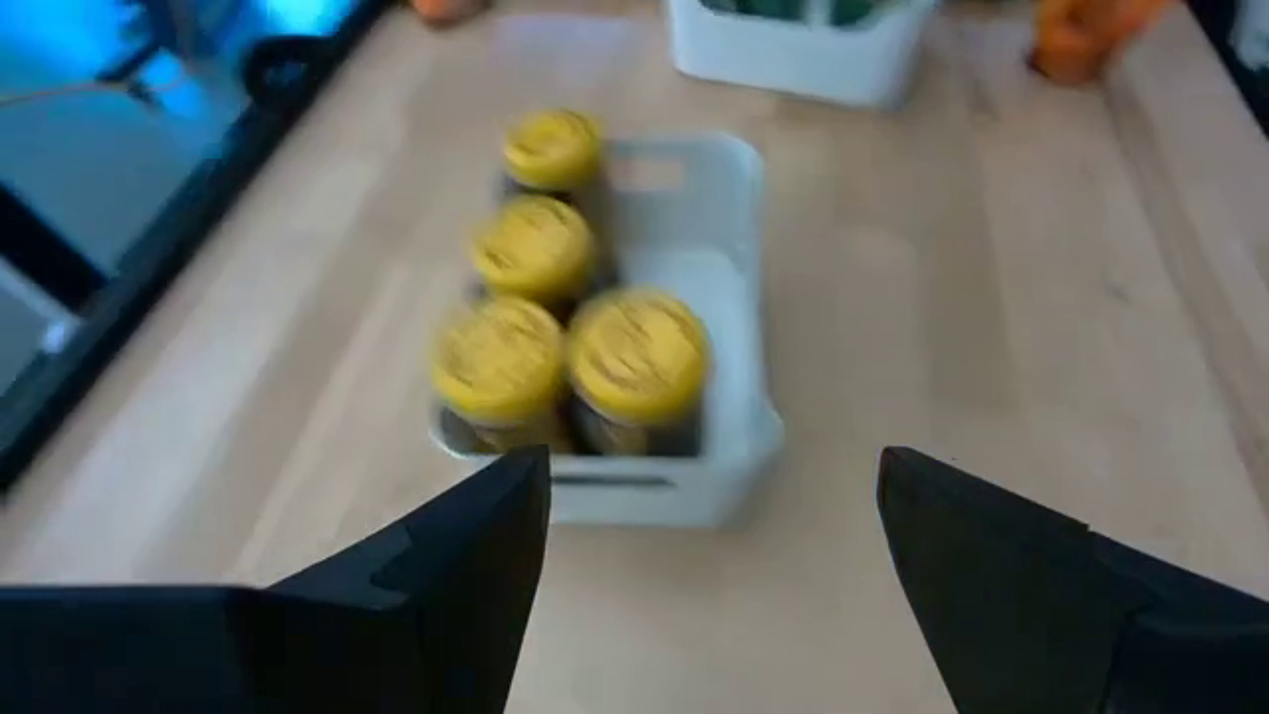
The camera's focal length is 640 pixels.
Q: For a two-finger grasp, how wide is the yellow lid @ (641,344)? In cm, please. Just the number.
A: 4.8
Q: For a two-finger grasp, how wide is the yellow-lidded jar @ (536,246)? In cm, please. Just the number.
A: 4.9
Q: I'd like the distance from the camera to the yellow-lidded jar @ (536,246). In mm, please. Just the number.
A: 259
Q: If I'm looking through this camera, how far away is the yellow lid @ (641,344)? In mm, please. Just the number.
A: 224
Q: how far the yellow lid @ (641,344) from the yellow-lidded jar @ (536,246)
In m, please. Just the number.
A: 0.068
